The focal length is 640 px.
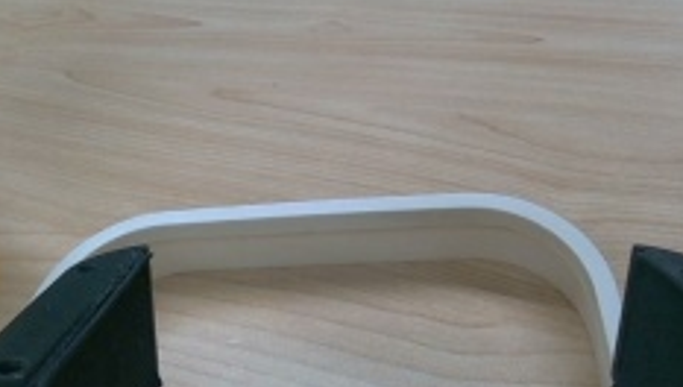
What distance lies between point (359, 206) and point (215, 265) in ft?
0.197

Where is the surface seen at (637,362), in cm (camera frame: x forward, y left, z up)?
(9.3, -4.4, -2.5)

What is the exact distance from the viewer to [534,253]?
0.667 ft

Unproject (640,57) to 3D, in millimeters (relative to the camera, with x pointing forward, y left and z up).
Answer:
(277, -127, 58)

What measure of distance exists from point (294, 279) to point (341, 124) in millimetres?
81

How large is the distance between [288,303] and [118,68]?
0.592 feet

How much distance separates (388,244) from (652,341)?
0.132 metres

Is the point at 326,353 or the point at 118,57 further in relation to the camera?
the point at 118,57

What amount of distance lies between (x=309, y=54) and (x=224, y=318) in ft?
0.490

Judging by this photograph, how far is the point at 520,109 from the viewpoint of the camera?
0.266 meters

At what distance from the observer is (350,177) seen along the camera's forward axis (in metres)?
0.254

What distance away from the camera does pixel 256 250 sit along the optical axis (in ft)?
0.734

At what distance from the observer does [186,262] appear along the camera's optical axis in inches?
9.06

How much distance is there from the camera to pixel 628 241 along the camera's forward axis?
0.215 metres

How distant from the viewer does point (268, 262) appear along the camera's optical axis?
0.748 ft

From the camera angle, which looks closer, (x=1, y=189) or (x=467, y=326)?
(x=467, y=326)

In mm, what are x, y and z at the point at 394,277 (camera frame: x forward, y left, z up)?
(218, -18, -29)

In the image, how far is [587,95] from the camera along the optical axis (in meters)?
0.266

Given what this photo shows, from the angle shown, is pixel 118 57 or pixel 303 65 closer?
pixel 303 65

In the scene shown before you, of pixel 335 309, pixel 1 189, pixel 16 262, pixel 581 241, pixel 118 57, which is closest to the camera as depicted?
pixel 581 241

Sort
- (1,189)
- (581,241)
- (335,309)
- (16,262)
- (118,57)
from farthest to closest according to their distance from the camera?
1. (118,57)
2. (1,189)
3. (16,262)
4. (335,309)
5. (581,241)

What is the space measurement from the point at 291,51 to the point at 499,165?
0.125m

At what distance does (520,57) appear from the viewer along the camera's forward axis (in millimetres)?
289
